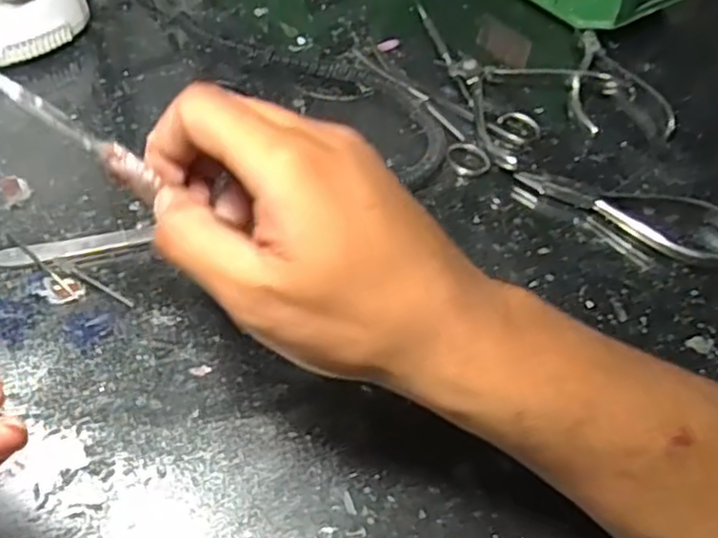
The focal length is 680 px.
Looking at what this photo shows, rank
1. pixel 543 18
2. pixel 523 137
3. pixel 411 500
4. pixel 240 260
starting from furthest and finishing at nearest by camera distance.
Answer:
pixel 543 18, pixel 523 137, pixel 411 500, pixel 240 260

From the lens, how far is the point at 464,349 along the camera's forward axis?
0.747 feet

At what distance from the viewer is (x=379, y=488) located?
0.942 ft

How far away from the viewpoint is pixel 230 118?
226mm

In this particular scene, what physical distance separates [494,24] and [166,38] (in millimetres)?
287

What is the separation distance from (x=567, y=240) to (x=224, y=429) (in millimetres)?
222

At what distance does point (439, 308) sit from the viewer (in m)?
0.23

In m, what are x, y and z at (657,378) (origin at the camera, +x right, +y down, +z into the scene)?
(0.103, 0.039, 0.245)

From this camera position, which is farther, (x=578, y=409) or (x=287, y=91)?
(x=287, y=91)

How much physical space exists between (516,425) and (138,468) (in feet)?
0.52

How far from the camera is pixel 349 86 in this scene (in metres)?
0.47

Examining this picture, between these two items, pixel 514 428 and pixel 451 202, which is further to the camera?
pixel 451 202

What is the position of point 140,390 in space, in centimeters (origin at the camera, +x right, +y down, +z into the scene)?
(-10.1, 5.7, 30.4)

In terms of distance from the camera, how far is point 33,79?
0.45 m

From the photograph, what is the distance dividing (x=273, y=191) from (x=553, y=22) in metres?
0.43

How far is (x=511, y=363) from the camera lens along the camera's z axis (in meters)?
0.23

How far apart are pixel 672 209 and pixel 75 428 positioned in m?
0.35

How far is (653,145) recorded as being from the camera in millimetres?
467

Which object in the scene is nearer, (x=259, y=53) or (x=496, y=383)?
(x=496, y=383)

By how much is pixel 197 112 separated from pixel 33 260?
6.61 inches

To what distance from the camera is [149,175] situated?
250 millimetres

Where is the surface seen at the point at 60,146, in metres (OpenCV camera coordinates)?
(-0.183, -0.074, 0.409)

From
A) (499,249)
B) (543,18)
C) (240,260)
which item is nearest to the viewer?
(240,260)
